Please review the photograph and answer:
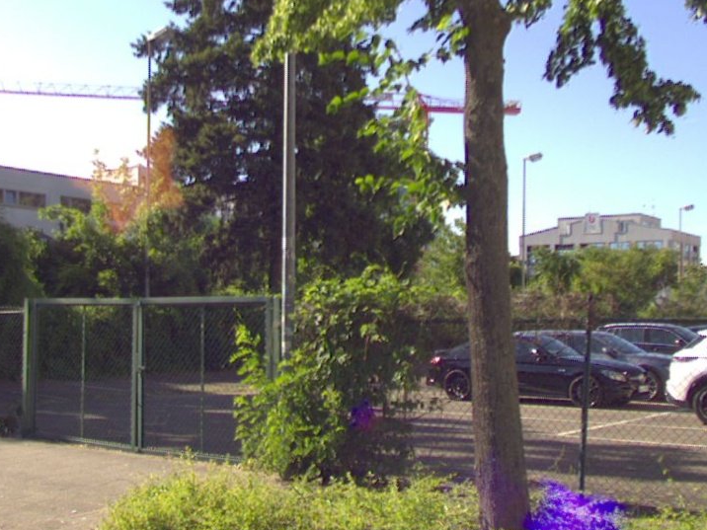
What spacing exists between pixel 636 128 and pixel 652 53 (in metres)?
0.42

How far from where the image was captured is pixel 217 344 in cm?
3097

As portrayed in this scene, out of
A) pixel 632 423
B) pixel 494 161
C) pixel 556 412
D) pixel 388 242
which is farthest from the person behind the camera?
pixel 388 242

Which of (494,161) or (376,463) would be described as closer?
(494,161)

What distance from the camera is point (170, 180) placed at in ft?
130

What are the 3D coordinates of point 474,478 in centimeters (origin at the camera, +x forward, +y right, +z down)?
(1003, 118, 208)

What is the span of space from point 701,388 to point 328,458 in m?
9.43

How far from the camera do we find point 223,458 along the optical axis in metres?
11.5

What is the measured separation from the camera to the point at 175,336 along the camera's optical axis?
30.3 meters

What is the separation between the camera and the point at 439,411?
29.2ft

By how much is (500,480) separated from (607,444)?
4.31 meters

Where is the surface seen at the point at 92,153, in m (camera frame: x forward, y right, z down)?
(30.54, -8.28, -3.43)

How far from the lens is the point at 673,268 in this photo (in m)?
79.0

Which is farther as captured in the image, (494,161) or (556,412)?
(556,412)

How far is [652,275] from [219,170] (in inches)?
1893

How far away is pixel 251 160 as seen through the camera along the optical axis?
36434mm

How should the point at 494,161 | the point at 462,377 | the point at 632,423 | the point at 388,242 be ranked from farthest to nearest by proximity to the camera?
the point at 388,242
the point at 632,423
the point at 462,377
the point at 494,161

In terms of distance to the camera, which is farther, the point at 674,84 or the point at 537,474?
the point at 537,474

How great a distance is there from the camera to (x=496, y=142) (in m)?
5.37

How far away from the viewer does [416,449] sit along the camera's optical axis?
908cm

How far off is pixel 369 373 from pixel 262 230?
27.5 meters

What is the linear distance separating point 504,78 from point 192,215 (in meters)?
31.2

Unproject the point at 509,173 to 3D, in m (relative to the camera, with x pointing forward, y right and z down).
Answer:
(5.38, 0.81, -0.47)
